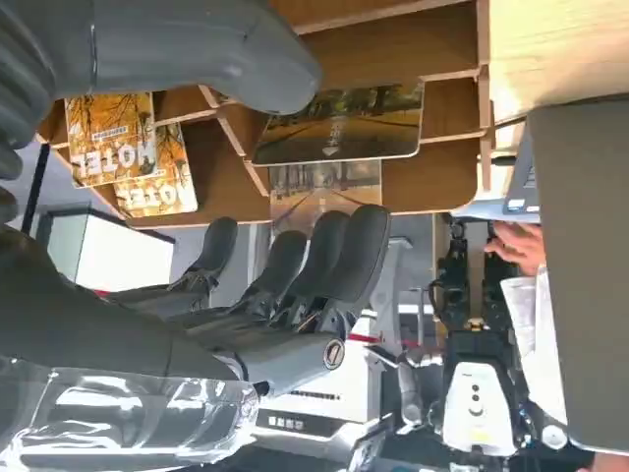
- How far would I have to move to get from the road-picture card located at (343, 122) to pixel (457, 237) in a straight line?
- 217.1 cm.
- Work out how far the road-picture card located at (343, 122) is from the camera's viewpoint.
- 14.1 cm.
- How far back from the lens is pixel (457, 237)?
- 218.8 cm.
